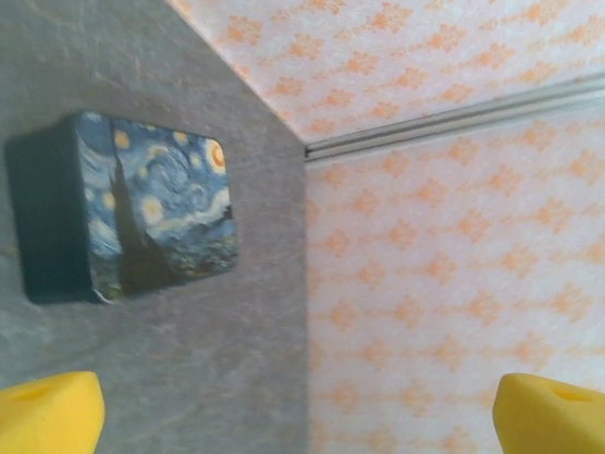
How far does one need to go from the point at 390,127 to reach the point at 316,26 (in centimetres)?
29.7

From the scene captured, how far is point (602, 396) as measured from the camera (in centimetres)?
7.8

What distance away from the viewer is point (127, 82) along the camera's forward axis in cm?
41.9

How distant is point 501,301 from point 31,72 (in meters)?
0.696

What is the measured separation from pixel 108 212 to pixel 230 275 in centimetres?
26.9

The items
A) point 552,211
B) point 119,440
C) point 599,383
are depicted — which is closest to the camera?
point 119,440

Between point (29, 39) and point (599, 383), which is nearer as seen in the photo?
point (29, 39)

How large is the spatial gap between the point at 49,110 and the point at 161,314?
20.7 centimetres

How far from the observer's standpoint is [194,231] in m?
0.363

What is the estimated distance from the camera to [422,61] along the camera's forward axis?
663 millimetres

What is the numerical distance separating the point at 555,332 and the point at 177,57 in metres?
0.665

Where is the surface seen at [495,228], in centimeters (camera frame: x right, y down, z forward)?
(32.9, 0.2, 73.4)

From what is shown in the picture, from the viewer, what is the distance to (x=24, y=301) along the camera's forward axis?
0.295m

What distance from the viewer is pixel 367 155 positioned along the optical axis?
86.8cm

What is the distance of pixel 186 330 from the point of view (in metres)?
0.449

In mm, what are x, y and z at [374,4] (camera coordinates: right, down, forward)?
(93, -286, 556)

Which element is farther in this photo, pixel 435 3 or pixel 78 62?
pixel 435 3

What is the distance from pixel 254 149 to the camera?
0.644 metres

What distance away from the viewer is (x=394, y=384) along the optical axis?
73.2 centimetres

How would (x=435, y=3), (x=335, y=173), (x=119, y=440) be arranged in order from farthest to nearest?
(x=335, y=173) > (x=435, y=3) > (x=119, y=440)

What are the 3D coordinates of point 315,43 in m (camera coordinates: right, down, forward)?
(0.018, -0.265, 0.619)

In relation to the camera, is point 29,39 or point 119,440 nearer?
point 29,39

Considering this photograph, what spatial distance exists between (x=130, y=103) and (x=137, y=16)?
0.102 m
